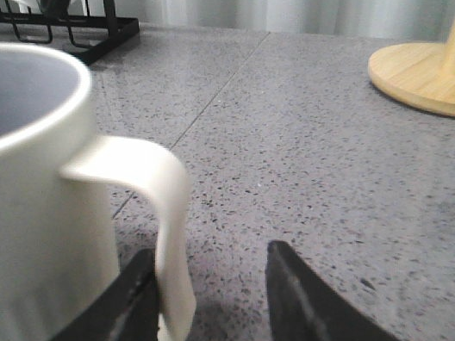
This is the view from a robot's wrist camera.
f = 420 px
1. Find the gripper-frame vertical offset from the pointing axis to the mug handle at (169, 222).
Up 2.3 cm.
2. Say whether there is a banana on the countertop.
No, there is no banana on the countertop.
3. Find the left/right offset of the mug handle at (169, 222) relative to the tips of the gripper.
Left 1.1 cm.
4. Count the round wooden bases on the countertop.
There is one round wooden base.
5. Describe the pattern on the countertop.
Grey with dark speckles
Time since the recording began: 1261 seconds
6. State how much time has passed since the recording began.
1261 seconds have passed since the recording began.
